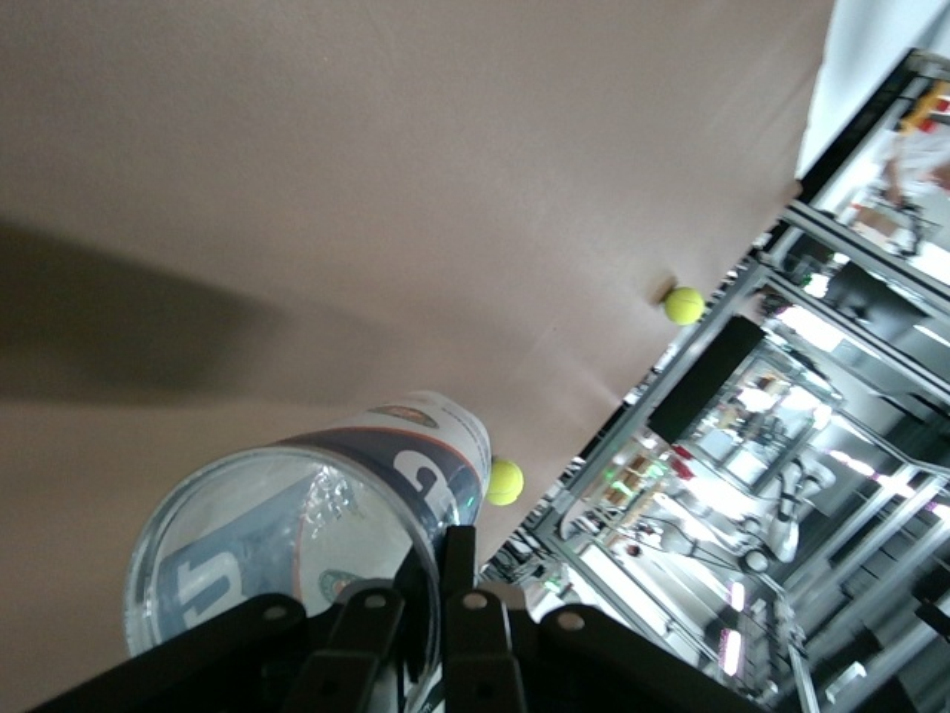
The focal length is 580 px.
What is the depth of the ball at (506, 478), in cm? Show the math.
True size: about 6.9 cm
Opposite edges: (501, 506), (510, 462)
Size in the image = sqrt((510 - 501)^2 + (506 - 462)^2) = 45 px
Distance from the camera = focal length * true size / size in the image = 580 * 6.9 / 45 = 88.9 cm
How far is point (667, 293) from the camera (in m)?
1.03
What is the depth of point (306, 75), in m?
0.25
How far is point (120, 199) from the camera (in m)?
0.23
